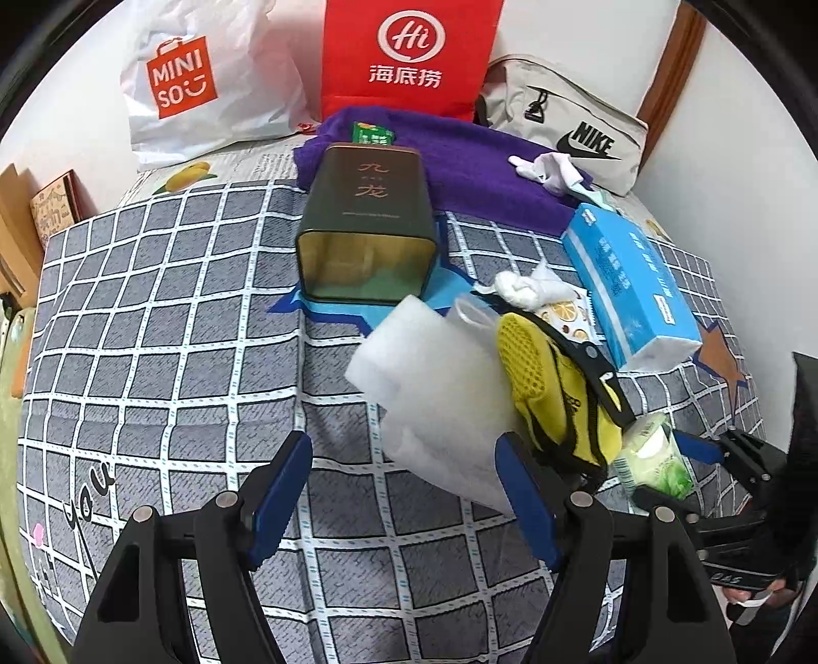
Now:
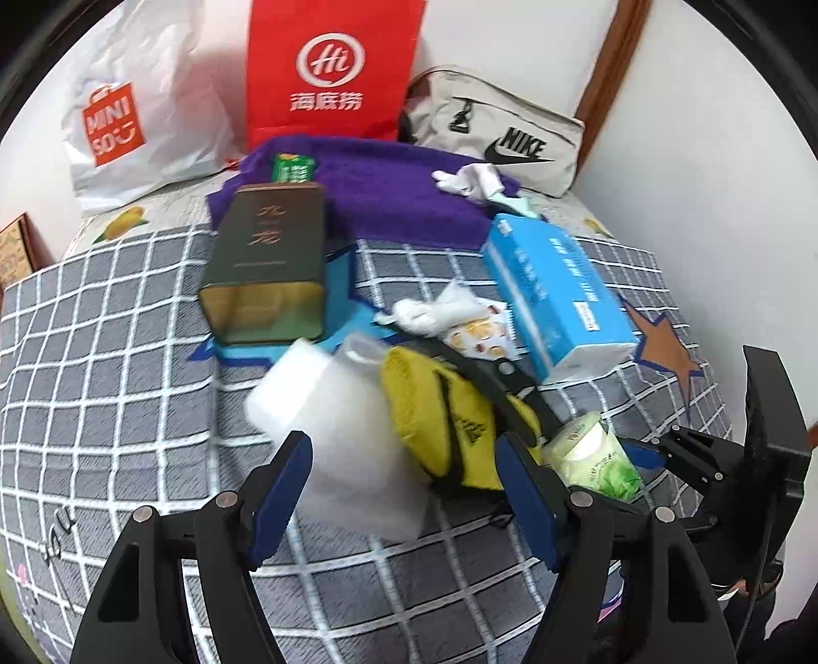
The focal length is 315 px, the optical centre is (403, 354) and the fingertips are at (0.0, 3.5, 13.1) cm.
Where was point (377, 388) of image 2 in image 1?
[489, 354]
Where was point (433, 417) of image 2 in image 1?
[554, 384]
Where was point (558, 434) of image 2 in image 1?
[631, 427]
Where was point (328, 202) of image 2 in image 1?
[425, 169]
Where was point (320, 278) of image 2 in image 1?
[432, 237]
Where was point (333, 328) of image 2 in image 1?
[429, 293]
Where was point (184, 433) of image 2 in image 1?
[264, 388]
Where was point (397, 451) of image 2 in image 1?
[507, 419]
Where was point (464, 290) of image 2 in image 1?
[551, 272]
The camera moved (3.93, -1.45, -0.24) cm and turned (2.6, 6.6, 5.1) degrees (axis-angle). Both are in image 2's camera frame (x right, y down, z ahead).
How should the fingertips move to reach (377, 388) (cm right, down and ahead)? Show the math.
Same point in image 1: (489, 354)
Lens distortion: small
Without the rotation = (489, 354) rotated by (-2.6, -6.6, -5.1) degrees = (451, 362)
Parallax in x = 451 - 377 = 74 px
Pixels from centre = 451 - 403 = 48 px
Depth = (focal length * move right - pixels from centre * move ahead) / parallax = (315 * 3.93 - 48 * (-0.24)) / 74 = (1237.95 - (-11.52)) / 74 = 1249.47 / 74 = 16.9 cm
Right of the camera = (x - centre x) * depth / focal length = (377 - 403) * 16.9 / 315 = -1.4 cm
Down from the camera = (y - centre y) * depth / focal length = (388 - 354) * 16.9 / 315 = 1.8 cm
Offset = (right, down, depth) - fingertips = (-1.4, 1.8, 16.9) - (0.0, 3.5, 13.1) = (-1.4, -1.7, 3.8) cm
Between the fingers? no
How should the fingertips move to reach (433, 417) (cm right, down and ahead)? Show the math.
Same point in image 1: (554, 384)
Lens distortion: too large to triangulate
Depth by eye ≈ 13.8 cm
Right of the camera = (x - centre x) * depth / focal length = (433 - 403) * 13.8 / 315 = 1.3 cm
Down from the camera = (y - centre y) * depth / focal length = (417 - 354) * 13.8 / 315 = 2.8 cm
Offset = (right, down, depth) - fingertips = (1.3, 2.8, 13.8) - (0.0, 3.5, 13.1) = (1.3, -0.7, 0.7) cm
Between the fingers? maybe
